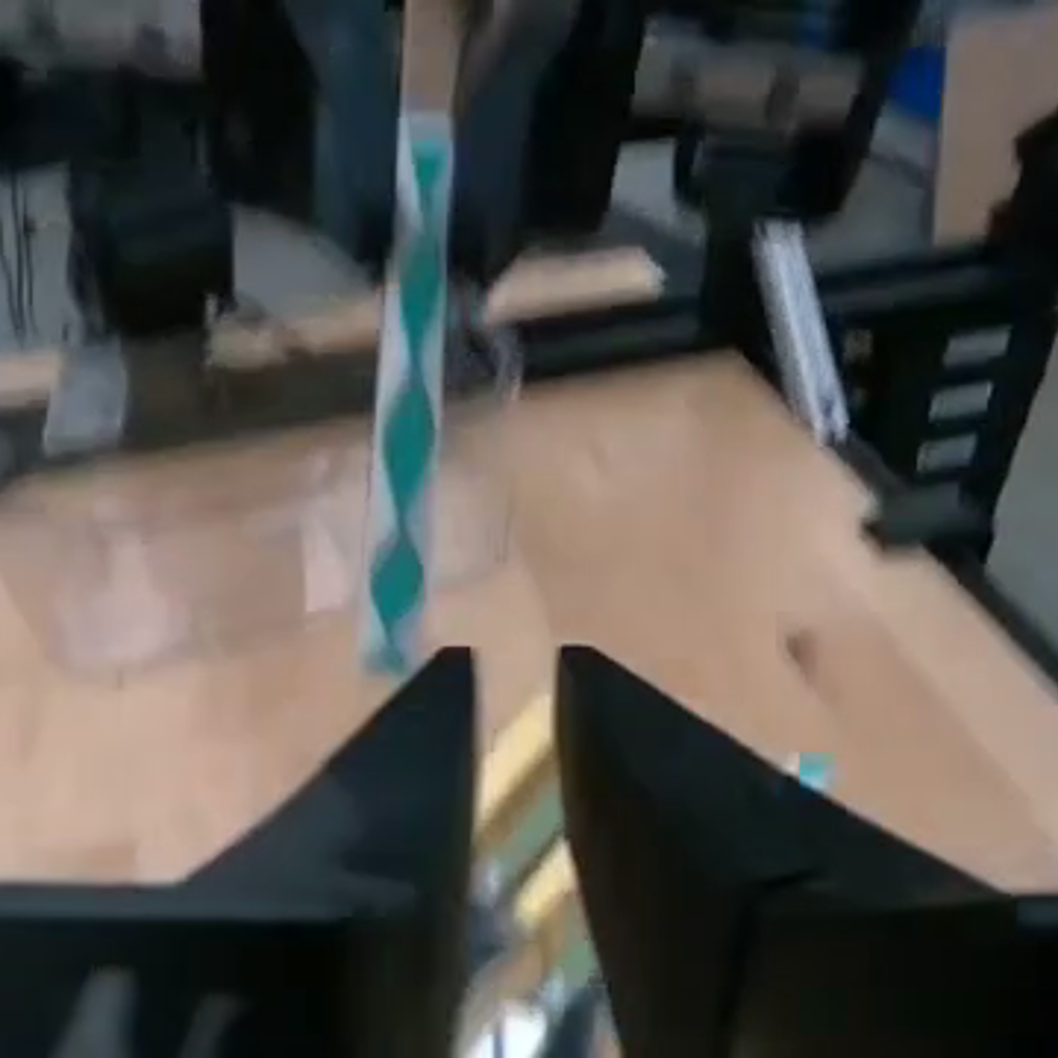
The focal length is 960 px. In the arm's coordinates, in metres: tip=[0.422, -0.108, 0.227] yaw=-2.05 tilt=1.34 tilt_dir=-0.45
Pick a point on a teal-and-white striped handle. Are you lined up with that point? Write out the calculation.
Teal-and-white striped handle: pixel (401, 386)
Where the gripper would land, going straight down: below the picture
Gap right in the picture ~ -0.012 m
Gap up in the picture ~ 0.027 m
Picture right, in the arm's axes = (cos(yaw), sin(yaw)) = (cos(-2.05), sin(-2.05)) = (-0.461, -0.887)
Picture up, in the arm's axes = (-sin(yaw), cos(yaw)) = (0.887, -0.461)
Move = gap right * picture right + gap up * picture up = -0.012 * (-0.461, -0.887) + 0.027 * (0.887, -0.461) = (0.029, -0.002) m
Goal = tip + move = (0.422, -0.108) + (0.029, -0.002) = (0.451, -0.110) m
Distance to move = sqrt(0.029**2 + (-0.002)**2) = 0.029 m
Lined up (within 0.02 m)? 0.029 >= 0.02, so no
